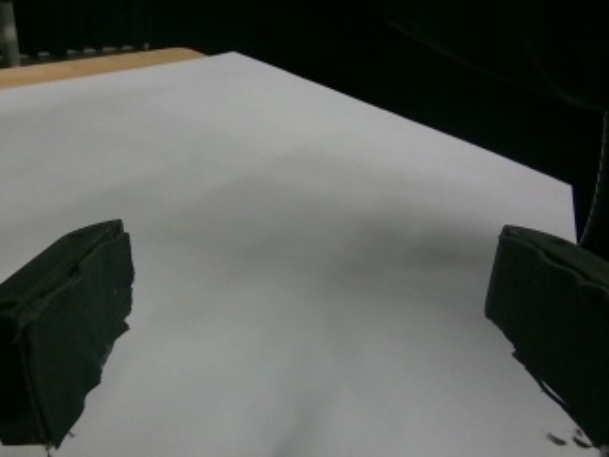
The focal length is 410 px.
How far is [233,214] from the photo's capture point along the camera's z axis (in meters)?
0.29

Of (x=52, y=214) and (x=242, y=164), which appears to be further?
(x=242, y=164)

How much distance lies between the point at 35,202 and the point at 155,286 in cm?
10.4

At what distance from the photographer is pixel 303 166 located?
38.4cm

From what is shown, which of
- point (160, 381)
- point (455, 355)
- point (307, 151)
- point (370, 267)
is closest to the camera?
point (160, 381)

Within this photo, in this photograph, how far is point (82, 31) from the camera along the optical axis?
2.06 meters

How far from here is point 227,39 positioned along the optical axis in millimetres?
1119

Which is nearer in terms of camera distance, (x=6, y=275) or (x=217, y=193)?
(x=6, y=275)

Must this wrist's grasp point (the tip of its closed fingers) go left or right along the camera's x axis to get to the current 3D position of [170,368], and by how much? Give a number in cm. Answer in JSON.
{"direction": "left", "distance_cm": 6.1}

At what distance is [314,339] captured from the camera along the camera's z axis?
0.728 feet

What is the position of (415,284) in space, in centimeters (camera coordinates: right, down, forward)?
(7.4, 3.8, 28.6)

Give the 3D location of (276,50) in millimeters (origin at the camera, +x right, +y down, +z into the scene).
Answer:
(-69, -435, 1006)

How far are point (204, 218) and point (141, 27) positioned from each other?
2.53 metres

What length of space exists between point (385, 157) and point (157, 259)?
295 millimetres

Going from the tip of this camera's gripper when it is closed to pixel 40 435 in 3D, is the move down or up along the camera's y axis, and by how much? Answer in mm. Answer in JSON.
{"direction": "down", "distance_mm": 24}

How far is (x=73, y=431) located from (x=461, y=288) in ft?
0.81

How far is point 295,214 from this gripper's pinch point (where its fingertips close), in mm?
204

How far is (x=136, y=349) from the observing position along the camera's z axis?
0.19 m

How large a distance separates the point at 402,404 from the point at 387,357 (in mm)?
27

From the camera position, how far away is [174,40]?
128.8 centimetres

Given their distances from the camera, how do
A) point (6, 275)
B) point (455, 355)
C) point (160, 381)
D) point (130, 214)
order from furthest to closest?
1. point (130, 214)
2. point (455, 355)
3. point (6, 275)
4. point (160, 381)

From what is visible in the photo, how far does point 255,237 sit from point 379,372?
0.12 meters

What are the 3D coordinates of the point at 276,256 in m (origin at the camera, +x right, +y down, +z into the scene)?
(-0.019, 0.018, 0.270)

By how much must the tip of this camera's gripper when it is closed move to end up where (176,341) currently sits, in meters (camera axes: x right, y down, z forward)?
(-0.062, 0.047, 0.082)

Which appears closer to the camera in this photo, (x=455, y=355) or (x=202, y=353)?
(x=202, y=353)

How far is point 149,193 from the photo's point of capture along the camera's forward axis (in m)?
0.29

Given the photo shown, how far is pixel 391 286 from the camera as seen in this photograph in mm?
277
